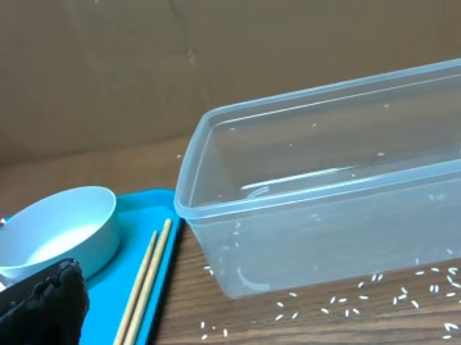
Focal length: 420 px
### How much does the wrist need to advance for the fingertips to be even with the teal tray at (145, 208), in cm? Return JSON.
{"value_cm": 33}

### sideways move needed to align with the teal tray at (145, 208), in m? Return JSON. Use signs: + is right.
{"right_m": -0.16}

